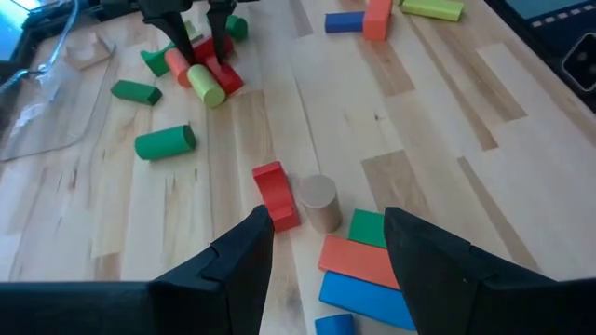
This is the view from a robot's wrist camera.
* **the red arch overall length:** 6.5 cm
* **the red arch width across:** 3.0 cm
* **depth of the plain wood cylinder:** 23.6 cm
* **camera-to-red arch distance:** 30.0 cm
